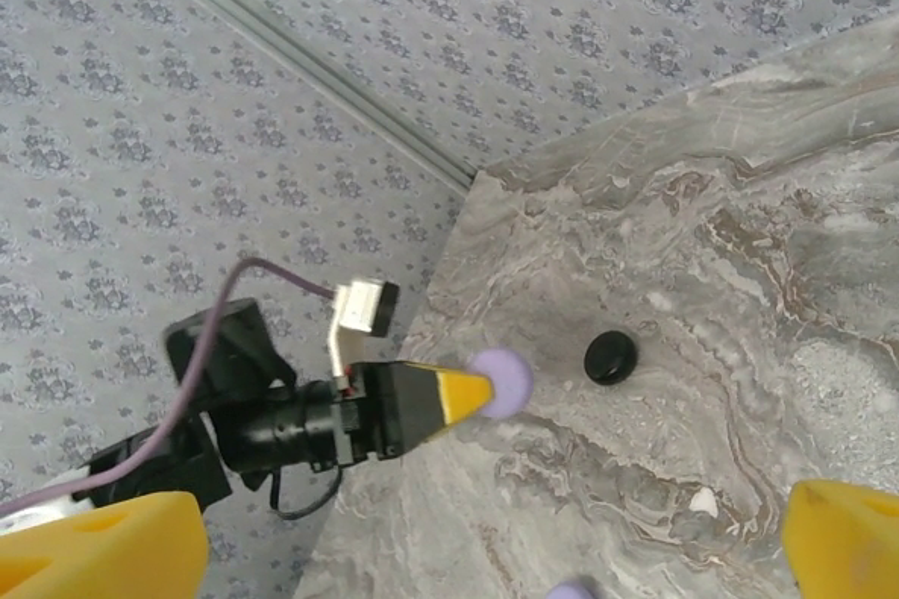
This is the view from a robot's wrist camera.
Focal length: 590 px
Prompt: For this image, determine the depth of the black puck at pixel (611, 354). Use centimetres. Round it. Reply in plain English.
Response: Roughly 50 cm.

Prompt: which way to nudge the arm for the black puck at pixel (611, 354), left or right
Reply in plain English.
Response: Pretty sure it's right.

